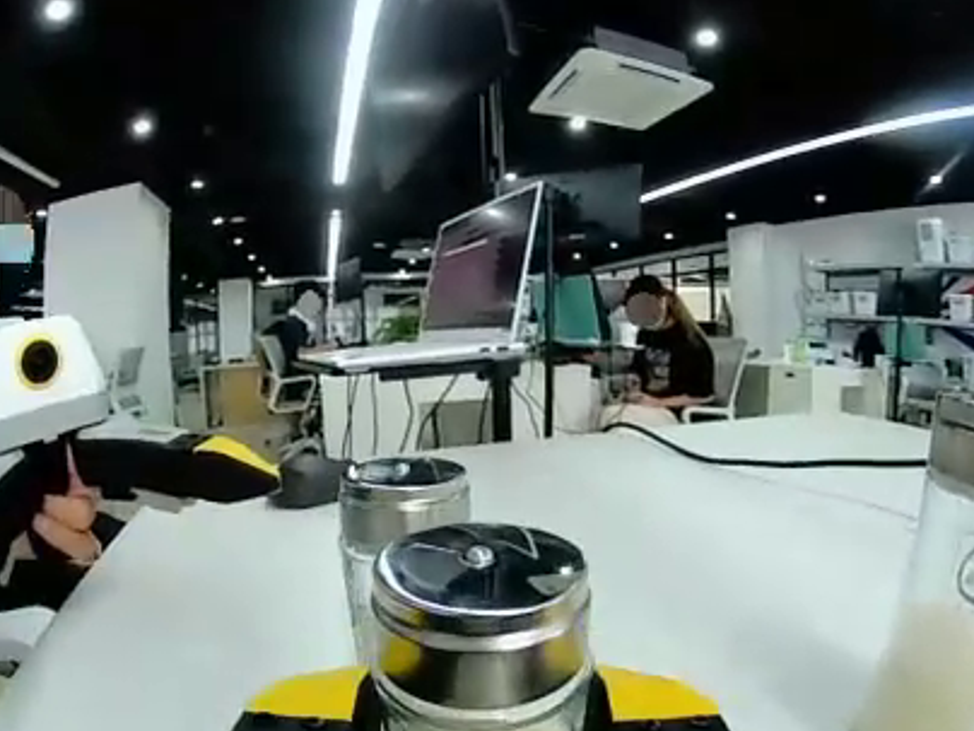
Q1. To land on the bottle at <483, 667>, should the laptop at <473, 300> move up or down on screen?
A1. down

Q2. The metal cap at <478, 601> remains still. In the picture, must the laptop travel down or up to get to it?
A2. down

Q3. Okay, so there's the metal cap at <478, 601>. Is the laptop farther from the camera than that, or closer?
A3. farther

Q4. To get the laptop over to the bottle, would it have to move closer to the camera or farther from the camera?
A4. closer

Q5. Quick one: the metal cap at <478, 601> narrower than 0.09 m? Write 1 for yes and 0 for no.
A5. 1

